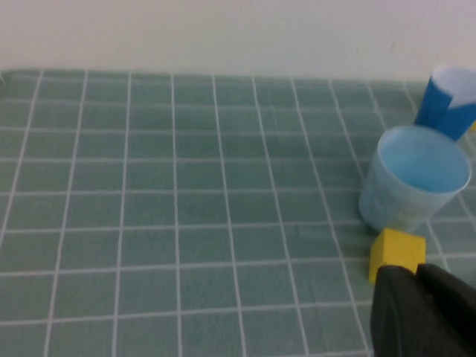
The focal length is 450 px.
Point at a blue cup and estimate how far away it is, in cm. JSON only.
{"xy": [447, 111], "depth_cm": 38.9}
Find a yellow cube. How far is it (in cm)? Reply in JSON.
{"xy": [396, 247], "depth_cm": 39.0}
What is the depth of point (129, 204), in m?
0.43
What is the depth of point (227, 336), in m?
0.36
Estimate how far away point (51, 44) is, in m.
0.52
